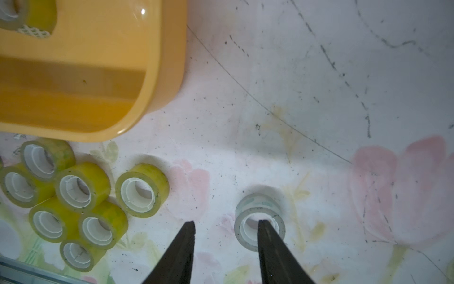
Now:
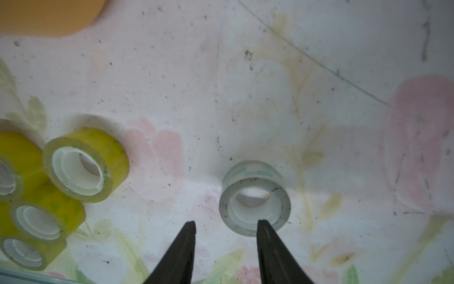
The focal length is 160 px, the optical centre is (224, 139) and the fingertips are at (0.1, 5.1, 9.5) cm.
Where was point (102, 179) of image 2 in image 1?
[153, 201]
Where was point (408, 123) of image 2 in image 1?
[366, 175]
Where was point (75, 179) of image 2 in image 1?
[132, 200]
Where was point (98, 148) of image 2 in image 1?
[154, 179]
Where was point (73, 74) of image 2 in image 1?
[143, 130]
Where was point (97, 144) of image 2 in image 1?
[153, 177]
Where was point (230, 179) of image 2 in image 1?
[242, 207]
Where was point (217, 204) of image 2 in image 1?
[231, 225]
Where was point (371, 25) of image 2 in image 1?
[333, 116]
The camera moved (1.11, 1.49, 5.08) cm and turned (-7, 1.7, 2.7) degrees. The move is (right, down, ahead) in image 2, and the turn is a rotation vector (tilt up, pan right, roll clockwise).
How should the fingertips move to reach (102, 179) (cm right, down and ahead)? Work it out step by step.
Same point in image 1: (153, 201)
Lens distortion: small
Corrected for the turn = (153, 201) rotated by (7, -1.7, -2.7) degrees = (153, 183)
Disparity in x = 153 - 102 = 51 px
Pixels from centre = 153 - 224 = -71 px
Depth = (focal length * move right - pixels from centre * move ahead) / disparity = (160 * 1.11 - (-71) * 5.08) / 51 = (177.6 - (-360.68)) / 51 = 538.28 / 51 = 10.6 cm
Right of the camera ≈ -8.1 cm
Down from the camera ≈ 2.5 cm
From the fingertips = (right, down, depth) - fingertips = (-8.1, 2.5, 10.6) - (0.1, 5.1, 9.5) = (-8.2, -2.6, 1.1) cm
Would closing now pinch that exact spot? no
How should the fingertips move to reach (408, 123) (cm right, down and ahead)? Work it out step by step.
Same point in image 1: (366, 175)
Lens distortion: small
Corrected for the turn = (366, 175) rotated by (7, -1.7, -2.7) degrees = (356, 148)
Disparity in x = 356 - 408 = -52 px
Pixels from centre = 356 - 224 = 132 px
Depth = (focal length * move right - pixels from centre * move ahead) / disparity = (160 * 1.11 - 132 * 5.08) / (-52) = (177.6 - 670.56) / (-52) = -492.96 / (-52) = 9.5 cm
Right of the camera = (x - centre x) * depth / focal length = (408 - 224) * 9.5 / 160 = 10.9 cm
Down from the camera = (y - centre y) * depth / focal length = (123 - 139) * 9.5 / 160 = -0.9 cm
From the fingertips = (right, down, depth) - fingertips = (10.9, -0.9, 9.5) - (0.1, 5.1, 9.5) = (10.8, -6.0, 0.0) cm
Would closing now pinch that exact spot? no
